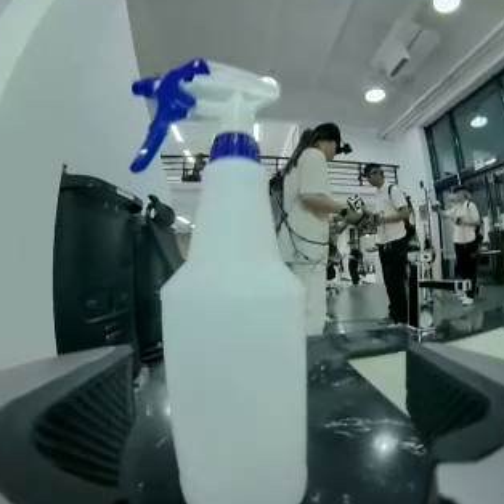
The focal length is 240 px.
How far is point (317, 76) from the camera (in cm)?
490.1
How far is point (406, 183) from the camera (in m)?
6.172
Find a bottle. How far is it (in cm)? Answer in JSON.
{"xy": [233, 341], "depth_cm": 10.2}
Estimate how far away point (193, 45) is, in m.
3.953
